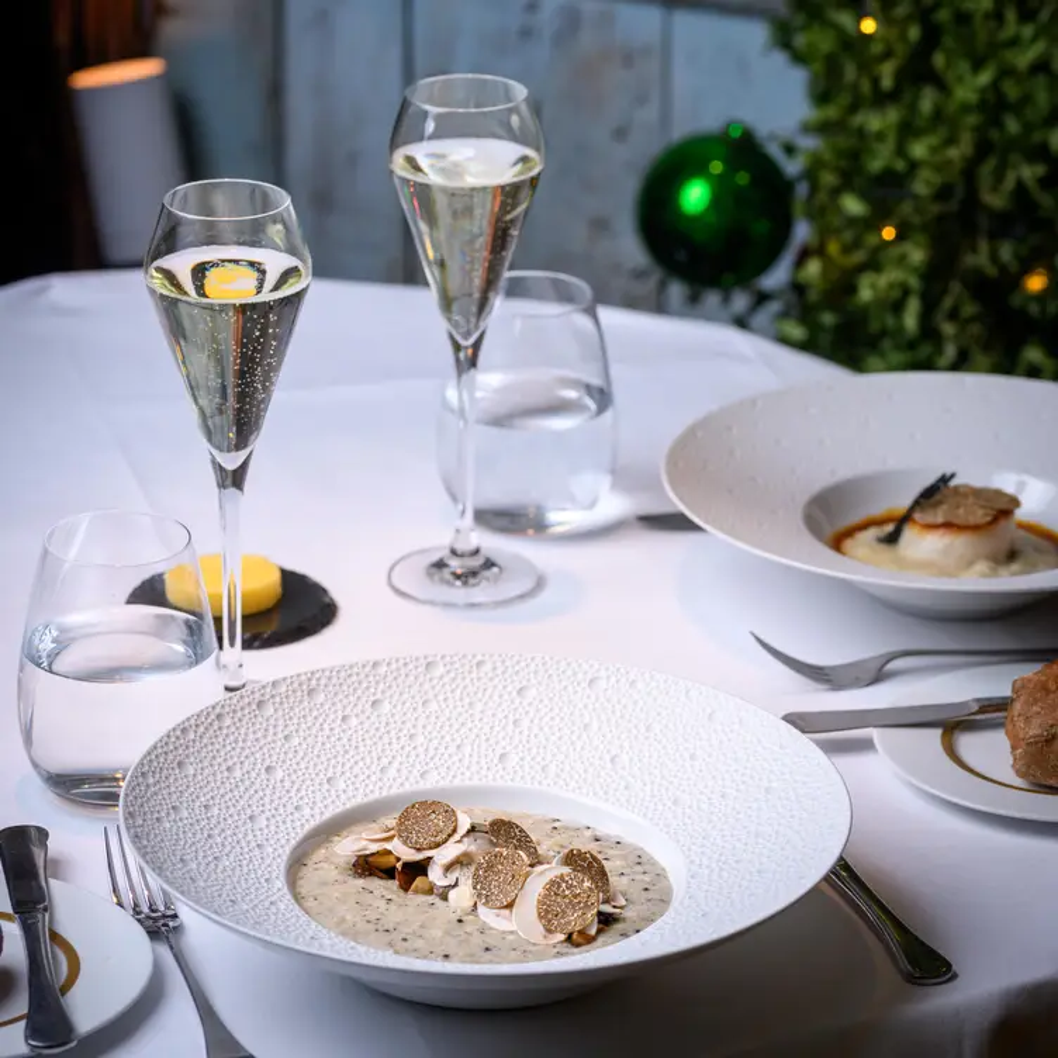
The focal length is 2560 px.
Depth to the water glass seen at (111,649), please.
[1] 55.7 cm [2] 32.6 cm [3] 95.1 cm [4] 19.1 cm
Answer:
[3]
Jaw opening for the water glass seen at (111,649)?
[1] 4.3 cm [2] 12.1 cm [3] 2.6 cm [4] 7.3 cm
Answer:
[4]
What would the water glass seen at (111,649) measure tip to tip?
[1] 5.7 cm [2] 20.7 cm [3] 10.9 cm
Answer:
[3]
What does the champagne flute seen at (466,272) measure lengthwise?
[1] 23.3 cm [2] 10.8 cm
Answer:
[1]
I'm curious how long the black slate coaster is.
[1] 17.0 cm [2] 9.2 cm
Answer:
[2]
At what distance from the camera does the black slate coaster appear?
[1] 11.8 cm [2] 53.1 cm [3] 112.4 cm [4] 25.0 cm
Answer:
[3]
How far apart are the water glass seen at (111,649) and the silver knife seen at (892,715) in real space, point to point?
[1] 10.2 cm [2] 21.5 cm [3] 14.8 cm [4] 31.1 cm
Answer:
[4]
